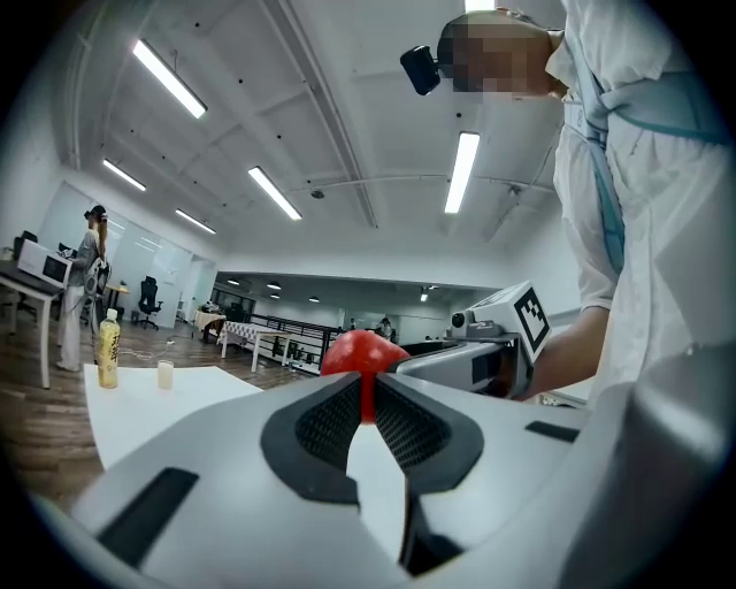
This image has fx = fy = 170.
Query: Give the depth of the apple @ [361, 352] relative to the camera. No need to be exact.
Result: 0.1m
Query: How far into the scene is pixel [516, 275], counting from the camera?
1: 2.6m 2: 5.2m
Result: 1: 2.6m
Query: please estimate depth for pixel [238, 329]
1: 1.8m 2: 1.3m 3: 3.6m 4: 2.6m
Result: 4: 2.6m
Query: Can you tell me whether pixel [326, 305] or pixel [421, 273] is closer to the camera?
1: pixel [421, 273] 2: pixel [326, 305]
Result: 1: pixel [421, 273]
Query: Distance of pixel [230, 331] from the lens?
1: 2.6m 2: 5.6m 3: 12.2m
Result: 1: 2.6m
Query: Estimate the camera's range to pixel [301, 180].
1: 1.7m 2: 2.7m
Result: 2: 2.7m
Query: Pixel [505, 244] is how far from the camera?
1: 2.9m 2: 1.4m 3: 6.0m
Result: 1: 2.9m
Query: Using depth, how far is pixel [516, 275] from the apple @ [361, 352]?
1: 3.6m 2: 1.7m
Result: 1: 3.6m
